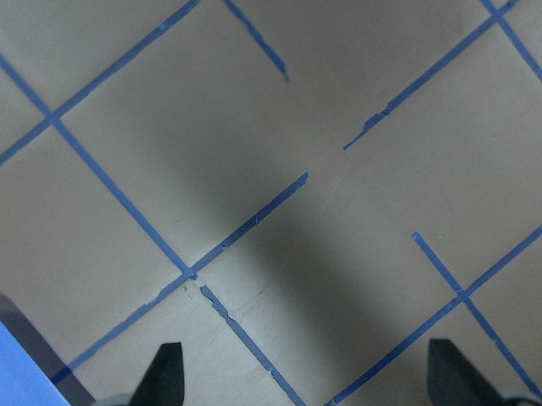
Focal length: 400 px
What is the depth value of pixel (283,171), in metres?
~0.470 metres
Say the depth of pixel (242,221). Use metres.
~0.472 metres
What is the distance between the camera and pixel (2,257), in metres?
~0.460 metres
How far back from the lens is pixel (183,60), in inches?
~17.9 inches
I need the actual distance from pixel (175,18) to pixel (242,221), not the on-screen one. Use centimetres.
~24.2 centimetres
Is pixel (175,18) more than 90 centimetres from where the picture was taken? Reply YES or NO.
NO
